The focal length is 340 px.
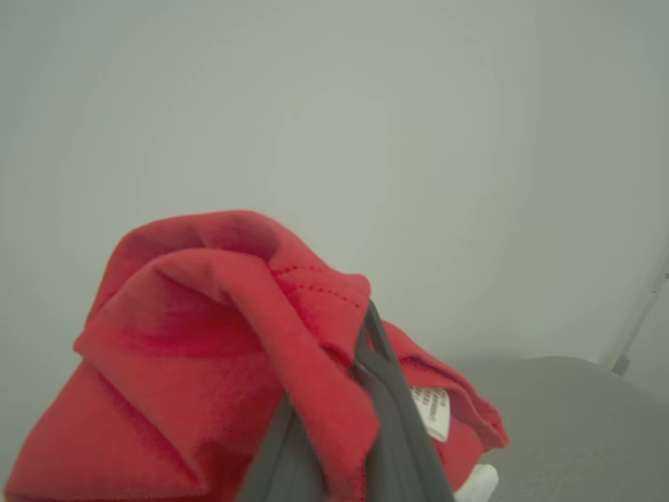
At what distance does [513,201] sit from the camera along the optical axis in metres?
0.710

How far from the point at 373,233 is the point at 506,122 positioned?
316mm

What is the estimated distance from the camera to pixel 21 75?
384 mm

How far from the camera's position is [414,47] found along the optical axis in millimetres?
527

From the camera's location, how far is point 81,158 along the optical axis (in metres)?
0.432

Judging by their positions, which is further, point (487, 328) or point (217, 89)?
point (487, 328)

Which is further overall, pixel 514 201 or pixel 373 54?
pixel 514 201

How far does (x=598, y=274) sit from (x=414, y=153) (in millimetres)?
637

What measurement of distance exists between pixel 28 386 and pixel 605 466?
0.809 m

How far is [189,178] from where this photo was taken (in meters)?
0.483

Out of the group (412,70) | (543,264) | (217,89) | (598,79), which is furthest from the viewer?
(543,264)

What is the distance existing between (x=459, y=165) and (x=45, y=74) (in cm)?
60.0

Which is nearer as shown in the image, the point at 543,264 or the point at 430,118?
the point at 430,118

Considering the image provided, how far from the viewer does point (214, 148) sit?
0.482 m

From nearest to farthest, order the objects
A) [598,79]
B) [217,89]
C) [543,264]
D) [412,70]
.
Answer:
[217,89], [412,70], [598,79], [543,264]

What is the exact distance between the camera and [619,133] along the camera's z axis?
0.708 meters

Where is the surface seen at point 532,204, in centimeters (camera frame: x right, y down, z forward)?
(42.5, -10.0, 73.5)

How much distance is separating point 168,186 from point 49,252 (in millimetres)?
175

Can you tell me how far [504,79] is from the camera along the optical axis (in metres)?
0.600

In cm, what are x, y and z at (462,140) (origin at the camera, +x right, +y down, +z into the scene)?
(22.3, -19.3, 61.3)

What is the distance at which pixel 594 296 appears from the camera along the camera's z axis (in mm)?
877

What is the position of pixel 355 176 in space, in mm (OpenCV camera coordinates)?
(33, -120, 568)

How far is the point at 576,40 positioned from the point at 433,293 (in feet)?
1.736
